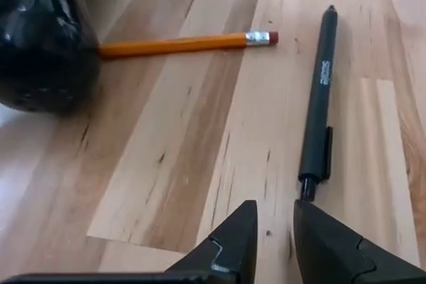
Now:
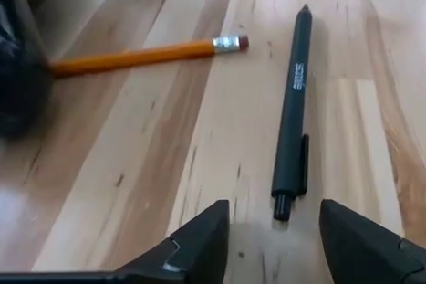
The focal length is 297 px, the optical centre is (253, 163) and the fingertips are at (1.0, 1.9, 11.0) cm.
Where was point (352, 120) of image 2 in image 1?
[372, 116]
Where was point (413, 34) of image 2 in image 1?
out of view
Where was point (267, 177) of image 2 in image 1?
[295, 162]
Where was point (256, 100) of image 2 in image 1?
[284, 93]
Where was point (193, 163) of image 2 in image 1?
[228, 146]
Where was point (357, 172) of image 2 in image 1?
[374, 163]
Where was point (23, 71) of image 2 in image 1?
[80, 54]
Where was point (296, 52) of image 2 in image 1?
[322, 50]
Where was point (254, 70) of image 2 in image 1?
[282, 65]
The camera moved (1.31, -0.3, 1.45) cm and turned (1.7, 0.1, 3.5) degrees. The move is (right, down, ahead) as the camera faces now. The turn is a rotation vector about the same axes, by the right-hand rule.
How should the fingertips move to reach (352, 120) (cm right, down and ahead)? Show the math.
Match in image 1: (372, 116)
Lens distortion: small
With the camera's turn undone = (372, 116) rotated by (-1.7, -0.1, -3.5) degrees = (368, 118)
Shift in x = 368 - 352 = 16 px
Pixels from centre = 368 - 253 = 115 px
Depth = (focal length * move right - pixels from centre * move ahead) / shift = (297 * 1.31 - 115 * 1.45) / 16 = (389.07 - 166.75) / 16 = 222.32 / 16 = 13.9 cm
Right of the camera = (x - centre x) * depth / focal length = (352 - 253) * 13.9 / 297 = 4.6 cm
Down from the camera = (y - centre y) * depth / focal length = (120 - 163) * 13.9 / 297 = -2.0 cm
From the fingertips = (right, down, depth) - fingertips = (4.6, -2.0, 13.9) - (1.0, 1.9, 11.0) = (3.6, -3.9, 2.9) cm
Between the fingers? no
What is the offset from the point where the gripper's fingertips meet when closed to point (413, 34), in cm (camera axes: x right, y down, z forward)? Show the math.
Match in image 1: out of view, so can't triangulate
Estimated depth ~ 18.1 cm
Right of the camera ~ 9.9 cm
Down from the camera ~ -8.0 cm
From the fingertips = (right, down, depth) - fingertips = (9.9, -8.0, 18.1) - (1.0, 1.9, 11.0) = (8.9, -9.9, 7.1) cm
Between the fingers? no
